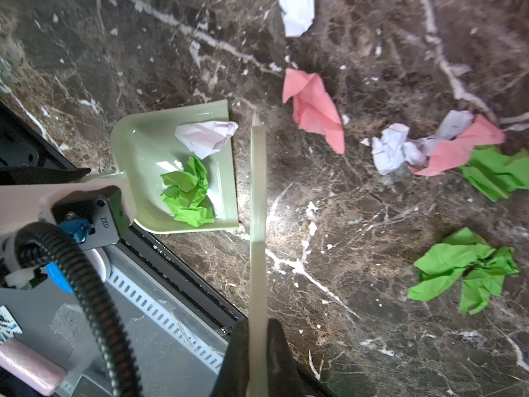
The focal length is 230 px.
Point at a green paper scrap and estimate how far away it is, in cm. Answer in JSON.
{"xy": [463, 254], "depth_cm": 20.4}
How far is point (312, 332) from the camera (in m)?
0.307
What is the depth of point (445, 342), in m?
0.269
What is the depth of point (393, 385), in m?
0.308
